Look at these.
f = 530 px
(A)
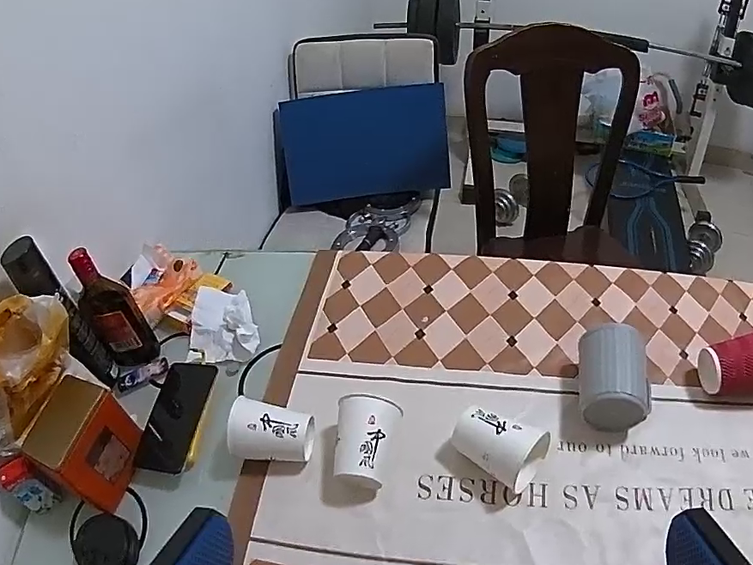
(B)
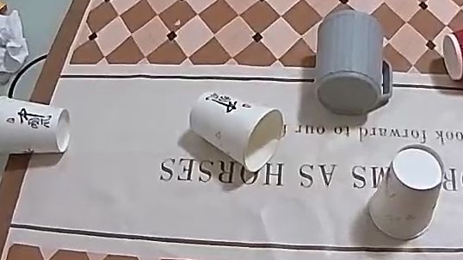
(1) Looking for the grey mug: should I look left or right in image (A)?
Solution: right
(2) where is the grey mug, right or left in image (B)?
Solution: right
